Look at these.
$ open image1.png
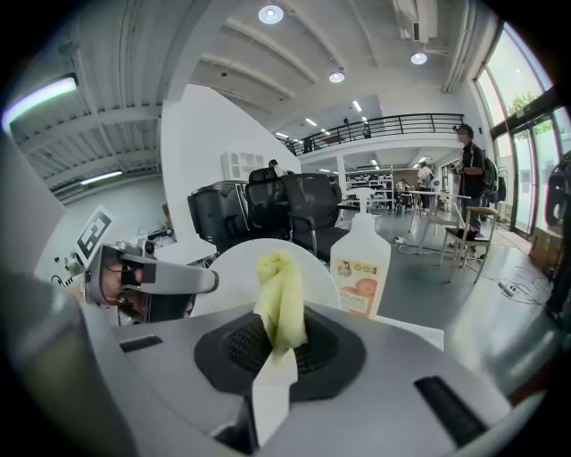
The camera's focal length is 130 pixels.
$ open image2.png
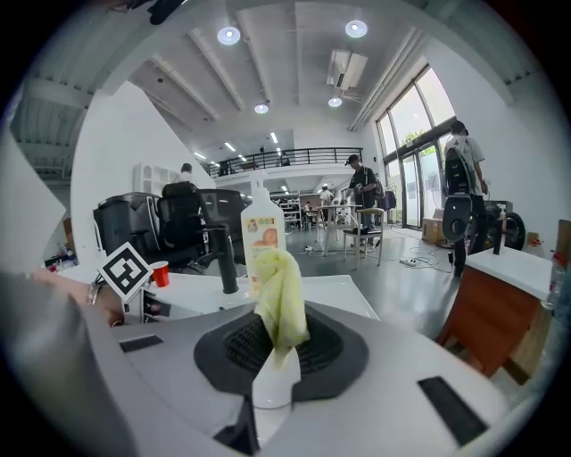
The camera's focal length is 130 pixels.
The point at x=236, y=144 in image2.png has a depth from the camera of 5250 mm.
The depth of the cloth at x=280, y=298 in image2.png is 85 mm.
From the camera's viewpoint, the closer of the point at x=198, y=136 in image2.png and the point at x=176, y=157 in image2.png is the point at x=176, y=157 in image2.png.
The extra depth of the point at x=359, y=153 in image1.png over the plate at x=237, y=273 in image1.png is 4259 mm.
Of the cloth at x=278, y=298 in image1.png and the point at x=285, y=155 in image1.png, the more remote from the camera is the point at x=285, y=155 in image1.png.
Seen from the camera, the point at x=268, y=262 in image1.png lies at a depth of 102 mm.
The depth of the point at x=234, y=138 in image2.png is 5072 mm.
